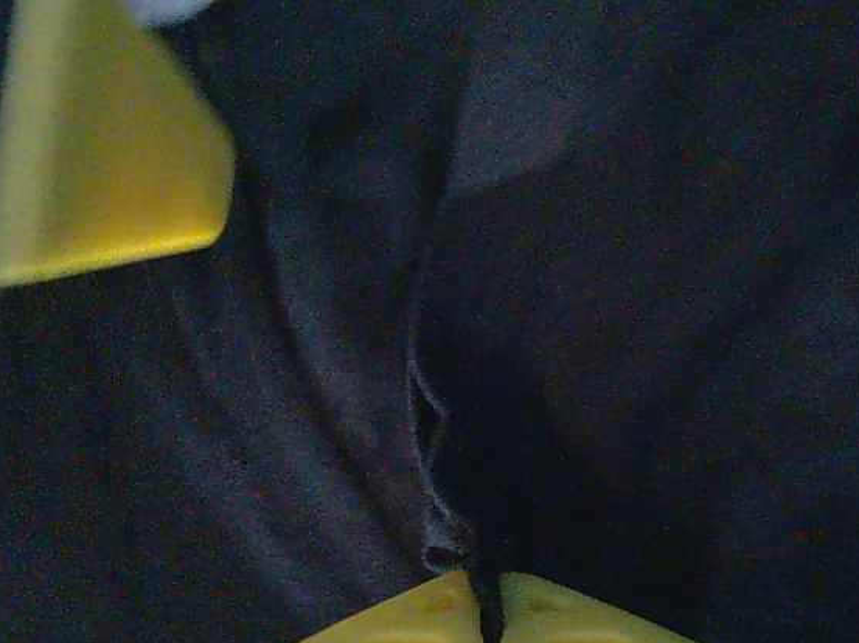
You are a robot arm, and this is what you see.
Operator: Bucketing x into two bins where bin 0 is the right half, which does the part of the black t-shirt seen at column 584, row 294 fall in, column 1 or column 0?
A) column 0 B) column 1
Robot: A
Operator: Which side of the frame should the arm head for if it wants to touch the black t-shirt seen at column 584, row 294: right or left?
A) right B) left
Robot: A
